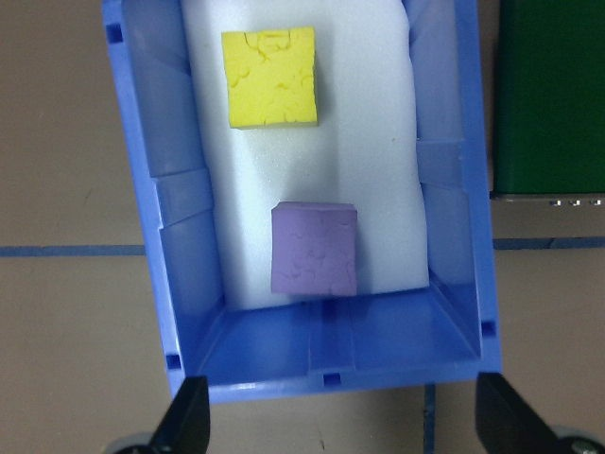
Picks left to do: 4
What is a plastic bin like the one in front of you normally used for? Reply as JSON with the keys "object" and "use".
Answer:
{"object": "plastic bin", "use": "holding, storing and carrying items"}
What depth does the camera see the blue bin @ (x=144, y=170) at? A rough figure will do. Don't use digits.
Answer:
ten inches
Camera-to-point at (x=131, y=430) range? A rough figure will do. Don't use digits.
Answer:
seventeen inches
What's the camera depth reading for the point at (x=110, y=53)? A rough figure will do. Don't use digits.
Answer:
ten inches
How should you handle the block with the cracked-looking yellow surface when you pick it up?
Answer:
Grip it gently by two opposite sides, since its surface already looks cracked and could crumble.
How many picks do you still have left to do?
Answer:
I have 4 picks left to do.
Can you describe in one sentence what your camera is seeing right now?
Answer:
I'm looking down at a plastic container with a white padded lining and two blocks inside, standing on a brownish surface marked with dark tape-like lines, with a green object off to one side.
